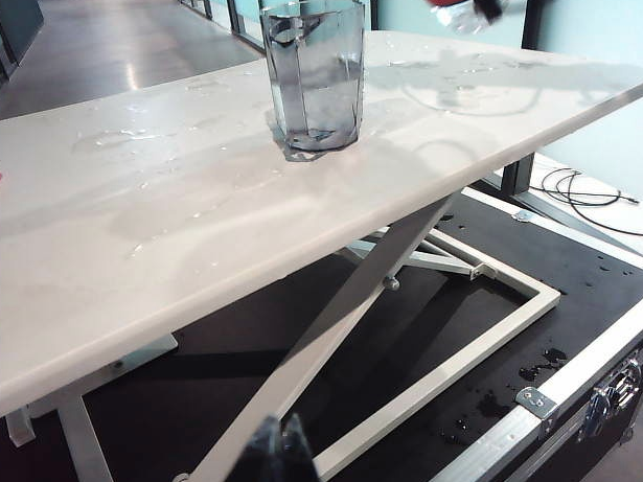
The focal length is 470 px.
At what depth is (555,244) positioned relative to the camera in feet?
2.62

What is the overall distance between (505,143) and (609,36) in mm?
1127

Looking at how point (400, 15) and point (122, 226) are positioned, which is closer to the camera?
point (122, 226)

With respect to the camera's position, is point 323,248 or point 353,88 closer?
point 323,248

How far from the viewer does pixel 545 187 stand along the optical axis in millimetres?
1677

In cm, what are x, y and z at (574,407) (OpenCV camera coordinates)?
(30.7, 20.2, 57.3)

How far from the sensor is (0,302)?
0.855 feet

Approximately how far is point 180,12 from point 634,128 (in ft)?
16.90

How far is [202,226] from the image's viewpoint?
0.31m

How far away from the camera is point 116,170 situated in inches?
15.75

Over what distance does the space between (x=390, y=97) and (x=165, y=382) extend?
0.45 meters

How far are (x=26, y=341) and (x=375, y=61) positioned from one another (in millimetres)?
552

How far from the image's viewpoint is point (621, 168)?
1504 mm

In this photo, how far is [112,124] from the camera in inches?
19.87

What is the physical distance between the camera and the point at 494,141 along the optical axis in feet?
1.26

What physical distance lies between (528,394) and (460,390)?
3.04 inches

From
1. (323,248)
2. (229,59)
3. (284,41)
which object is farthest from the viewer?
(229,59)

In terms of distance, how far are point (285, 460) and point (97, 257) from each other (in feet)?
0.81

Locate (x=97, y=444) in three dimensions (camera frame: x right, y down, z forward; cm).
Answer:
(-25.8, 23.5, 55.1)

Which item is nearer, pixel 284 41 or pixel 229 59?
pixel 284 41

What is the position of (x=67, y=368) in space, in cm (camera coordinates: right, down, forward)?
(-11.8, 5.9, 22.3)

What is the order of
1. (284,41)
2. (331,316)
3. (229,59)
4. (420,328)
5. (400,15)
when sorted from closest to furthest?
(284,41), (331,316), (420,328), (400,15), (229,59)

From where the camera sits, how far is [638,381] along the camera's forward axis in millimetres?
674
